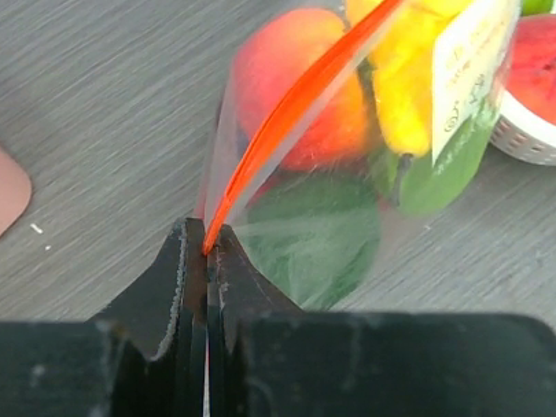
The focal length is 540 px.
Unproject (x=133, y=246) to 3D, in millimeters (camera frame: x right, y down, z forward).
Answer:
(-101, 26, 372)

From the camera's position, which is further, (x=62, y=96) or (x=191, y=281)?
(x=62, y=96)

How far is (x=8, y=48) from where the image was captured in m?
0.42

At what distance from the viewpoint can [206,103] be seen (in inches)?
15.69

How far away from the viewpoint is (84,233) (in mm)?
375

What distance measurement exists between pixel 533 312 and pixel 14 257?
34.7 centimetres

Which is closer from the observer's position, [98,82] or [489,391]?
[489,391]

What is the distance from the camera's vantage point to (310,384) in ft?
0.11

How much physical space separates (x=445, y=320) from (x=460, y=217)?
1.155 ft

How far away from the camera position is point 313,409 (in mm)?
33

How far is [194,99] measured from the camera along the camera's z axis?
1.311 ft

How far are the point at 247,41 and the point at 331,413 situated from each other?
39.6 centimetres

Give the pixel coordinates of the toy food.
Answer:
(276,66)

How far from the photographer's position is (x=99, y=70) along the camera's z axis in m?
0.41

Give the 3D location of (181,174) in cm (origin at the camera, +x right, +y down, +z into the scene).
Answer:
(-7.0, -2.4, 38.5)

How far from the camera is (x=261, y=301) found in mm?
92

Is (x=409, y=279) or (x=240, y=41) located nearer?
(x=409, y=279)
